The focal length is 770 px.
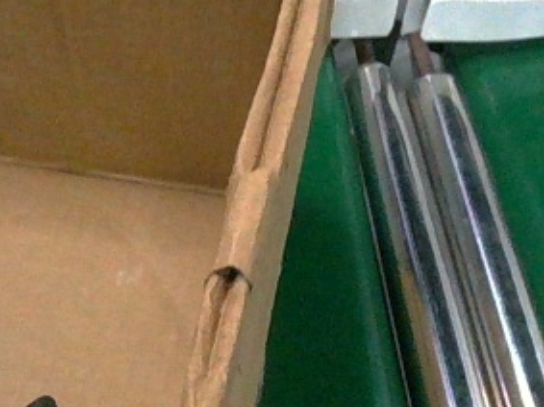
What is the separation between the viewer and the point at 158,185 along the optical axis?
0.39m

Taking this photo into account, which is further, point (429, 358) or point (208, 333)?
point (429, 358)

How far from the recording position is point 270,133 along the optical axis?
163 millimetres

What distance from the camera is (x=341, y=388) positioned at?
34.9 centimetres

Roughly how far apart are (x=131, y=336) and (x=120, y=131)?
0.09 metres

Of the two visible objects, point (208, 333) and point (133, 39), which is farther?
point (133, 39)

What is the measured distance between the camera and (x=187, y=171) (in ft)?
1.23

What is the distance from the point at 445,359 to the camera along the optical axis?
361 millimetres

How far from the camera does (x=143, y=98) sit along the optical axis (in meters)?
0.34

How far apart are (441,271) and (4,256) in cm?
21.2

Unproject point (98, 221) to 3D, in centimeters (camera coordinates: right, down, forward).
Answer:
(-8.2, 0.9, 37.2)

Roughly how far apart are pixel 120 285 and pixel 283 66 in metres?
0.20

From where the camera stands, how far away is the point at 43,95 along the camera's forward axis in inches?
13.81

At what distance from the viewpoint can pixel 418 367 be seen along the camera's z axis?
1.183 feet

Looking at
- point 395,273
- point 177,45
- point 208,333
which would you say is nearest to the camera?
point 208,333

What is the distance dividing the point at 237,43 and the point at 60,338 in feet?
0.48

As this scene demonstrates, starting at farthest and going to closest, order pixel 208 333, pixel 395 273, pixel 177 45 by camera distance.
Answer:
pixel 395 273 > pixel 177 45 > pixel 208 333

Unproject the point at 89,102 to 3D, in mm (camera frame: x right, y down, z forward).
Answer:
(-80, -44, 348)

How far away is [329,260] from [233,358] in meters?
0.27

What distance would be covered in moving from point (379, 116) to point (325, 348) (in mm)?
164

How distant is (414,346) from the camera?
1.207 feet

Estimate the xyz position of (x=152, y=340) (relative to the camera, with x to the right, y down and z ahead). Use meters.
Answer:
(-0.051, 0.060, 0.334)
